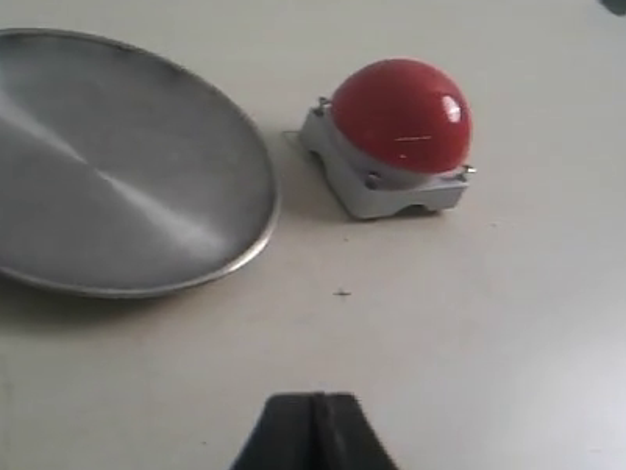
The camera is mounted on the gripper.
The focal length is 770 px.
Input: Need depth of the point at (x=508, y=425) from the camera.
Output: The photo places the point at (x=508, y=425) at a depth of 14.0 inches.
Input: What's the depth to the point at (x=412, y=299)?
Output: From the lens, the point at (x=412, y=299) is about 15.5 inches away.
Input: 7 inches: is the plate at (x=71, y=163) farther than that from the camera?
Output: Yes
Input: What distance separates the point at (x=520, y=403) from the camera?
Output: The point at (x=520, y=403) lies at roughly 14.5 inches from the camera.
